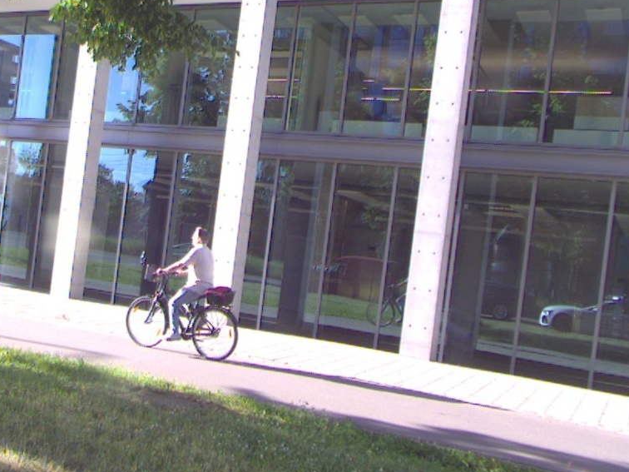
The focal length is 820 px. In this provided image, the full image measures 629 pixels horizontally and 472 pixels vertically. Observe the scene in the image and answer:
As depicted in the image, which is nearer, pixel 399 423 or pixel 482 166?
pixel 399 423

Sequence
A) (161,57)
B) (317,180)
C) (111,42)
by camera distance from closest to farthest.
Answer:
(161,57), (111,42), (317,180)

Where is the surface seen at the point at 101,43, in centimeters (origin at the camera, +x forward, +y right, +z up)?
(646, -171, 150)

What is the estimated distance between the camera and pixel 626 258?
15.0 meters

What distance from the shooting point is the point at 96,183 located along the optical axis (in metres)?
17.2

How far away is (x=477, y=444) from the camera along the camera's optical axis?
831 cm

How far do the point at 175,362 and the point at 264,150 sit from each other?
7.52 metres

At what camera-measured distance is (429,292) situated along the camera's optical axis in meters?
14.1

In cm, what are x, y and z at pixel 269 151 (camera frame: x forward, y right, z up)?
(1726, -99, 170)

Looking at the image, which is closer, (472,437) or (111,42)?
(111,42)

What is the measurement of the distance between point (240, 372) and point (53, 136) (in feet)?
36.5

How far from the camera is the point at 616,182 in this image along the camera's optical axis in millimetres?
15151

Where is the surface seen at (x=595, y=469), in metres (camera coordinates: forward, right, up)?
(8.00, 2.48, -2.04)

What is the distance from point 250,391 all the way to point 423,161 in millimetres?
6298

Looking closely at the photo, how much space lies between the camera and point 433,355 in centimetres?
1420

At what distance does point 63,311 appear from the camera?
14571 millimetres

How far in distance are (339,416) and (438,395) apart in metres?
2.56

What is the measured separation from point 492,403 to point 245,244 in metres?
6.25

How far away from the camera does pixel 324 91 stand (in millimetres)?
18808

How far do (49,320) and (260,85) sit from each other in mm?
5872

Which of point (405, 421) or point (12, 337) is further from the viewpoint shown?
point (12, 337)

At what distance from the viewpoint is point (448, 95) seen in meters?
14.2

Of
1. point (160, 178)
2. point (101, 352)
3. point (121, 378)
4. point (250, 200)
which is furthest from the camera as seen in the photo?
point (160, 178)
